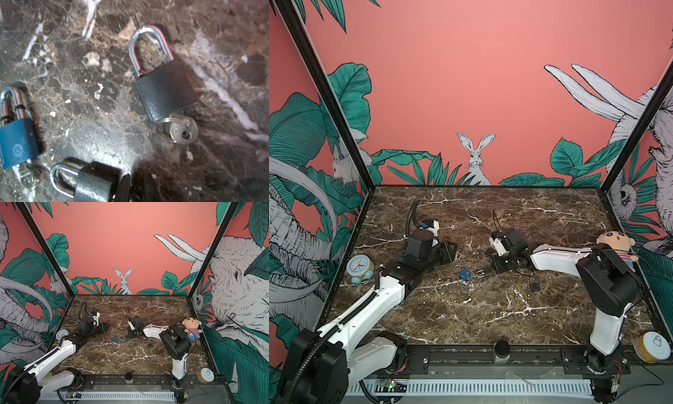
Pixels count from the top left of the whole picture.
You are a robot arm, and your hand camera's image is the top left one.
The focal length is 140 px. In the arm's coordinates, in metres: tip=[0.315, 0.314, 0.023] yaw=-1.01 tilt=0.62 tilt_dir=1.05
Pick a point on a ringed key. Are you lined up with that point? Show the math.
Ringed key: pixel (183, 133)
Spot straight below the gripper: (136, 178)
Gap right in the image ≈ 0.032 m
Gap up in the image ≈ 0.033 m
Image right, in the arm's axes = (cos(yaw), sin(yaw)) = (cos(-1.01), sin(-1.01)) = (0.532, -0.847)
Image up, in the arm's axes = (-sin(yaw), cos(yaw)) = (0.847, 0.532)
Move = gap right × image right + gap up × image up = 0.032 × (0.532, -0.847) + 0.033 × (0.847, 0.532) = (0.045, -0.010) m
Goal = tip + move = (0.315, 0.314) + (0.045, -0.010) = (0.360, 0.304) m
Distance to move = √(0.045² + (-0.010)²) = 0.046 m
Lined up (within 0.02 m)? 0.046 ≥ 0.02, so no
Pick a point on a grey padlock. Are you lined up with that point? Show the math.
Grey padlock: pixel (90, 194)
Spot straight below the gripper: (136, 178)
Gap right in the image ≈ -0.031 m
Gap up in the image ≈ -0.009 m
Image right, in the arm's axes = (cos(yaw), sin(yaw)) = (cos(-1.01), sin(-1.01)) = (0.532, -0.847)
Image up, in the arm's axes = (-sin(yaw), cos(yaw)) = (0.847, 0.532)
Move = gap right × image right + gap up × image up = -0.031 × (0.532, -0.847) + (-0.009) × (0.847, 0.532) = (-0.024, 0.021) m
Goal = tip + move = (0.315, 0.314) + (-0.024, 0.021) = (0.291, 0.335) m
Distance to move = √((-0.024)² + 0.021²) = 0.032 m
Lined up (within 0.02 m)? 0.032 ≥ 0.02, so no
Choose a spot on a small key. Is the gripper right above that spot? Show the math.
Small key: pixel (27, 176)
Spot straight below the gripper: (136, 178)
Gap right in the image ≈ -0.104 m
Gap up in the image ≈ -0.008 m
Image right, in the arm's axes = (cos(yaw), sin(yaw)) = (cos(-1.01), sin(-1.01)) = (0.532, -0.847)
Image up, in the arm's axes = (-sin(yaw), cos(yaw)) = (0.847, 0.532)
Move = gap right × image right + gap up × image up = -0.104 × (0.532, -0.847) + (-0.008) × (0.847, 0.532) = (-0.062, 0.084) m
Goal = tip + move = (0.315, 0.314) + (-0.062, 0.084) = (0.253, 0.398) m
Distance to move = √((-0.062)² + 0.084²) = 0.104 m
Lined up (within 0.02 m)? 0.104 ≥ 0.02, so no
